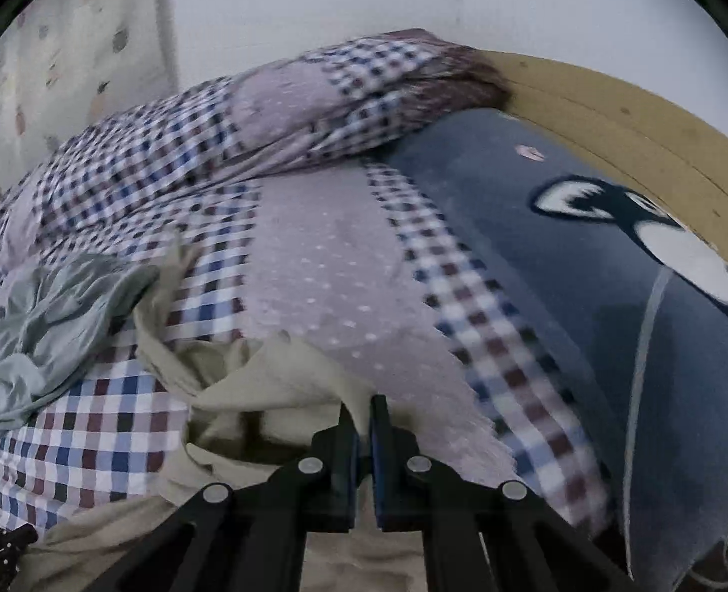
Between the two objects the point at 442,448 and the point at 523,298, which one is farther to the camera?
the point at 523,298

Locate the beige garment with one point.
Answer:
(278,378)

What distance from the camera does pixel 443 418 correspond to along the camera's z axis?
11.14 inches

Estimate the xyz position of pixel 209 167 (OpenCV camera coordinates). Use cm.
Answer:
(-35.3, -30.3, 60.2)

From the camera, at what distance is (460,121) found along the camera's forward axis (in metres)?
0.624

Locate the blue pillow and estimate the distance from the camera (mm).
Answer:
[593, 287], 248 mm

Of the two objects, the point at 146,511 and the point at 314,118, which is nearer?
the point at 146,511

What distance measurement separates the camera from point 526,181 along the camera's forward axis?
0.407 meters

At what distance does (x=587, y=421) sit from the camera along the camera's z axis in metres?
0.221

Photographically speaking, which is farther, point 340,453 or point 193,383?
point 193,383

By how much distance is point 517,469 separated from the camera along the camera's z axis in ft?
0.724

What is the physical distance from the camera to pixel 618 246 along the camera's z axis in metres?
0.245

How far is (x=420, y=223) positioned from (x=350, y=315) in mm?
252

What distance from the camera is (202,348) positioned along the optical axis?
12.67 inches

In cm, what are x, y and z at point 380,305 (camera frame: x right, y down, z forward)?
(2.1, 1.2, 39.7)

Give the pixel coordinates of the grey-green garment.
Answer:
(42, 328)

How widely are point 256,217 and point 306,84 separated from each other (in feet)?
1.106

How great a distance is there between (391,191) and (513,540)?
661 millimetres

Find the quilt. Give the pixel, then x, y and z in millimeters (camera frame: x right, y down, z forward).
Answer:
[278,112], at (-185, -407, 573)

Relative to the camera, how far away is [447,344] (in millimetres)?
356

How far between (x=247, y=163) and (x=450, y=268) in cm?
50.5
